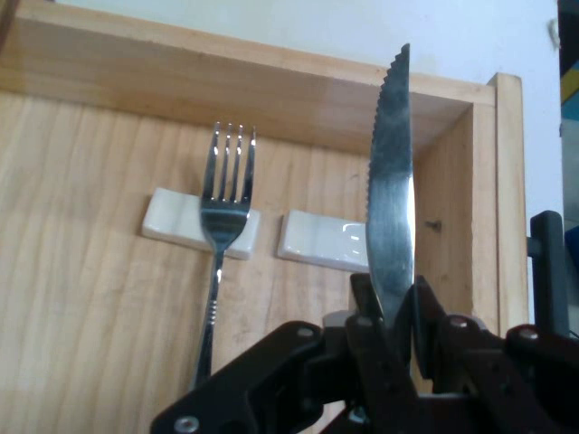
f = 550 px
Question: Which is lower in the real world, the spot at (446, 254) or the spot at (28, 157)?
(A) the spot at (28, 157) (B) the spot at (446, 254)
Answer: (A)

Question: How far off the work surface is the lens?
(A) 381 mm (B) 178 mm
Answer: (A)

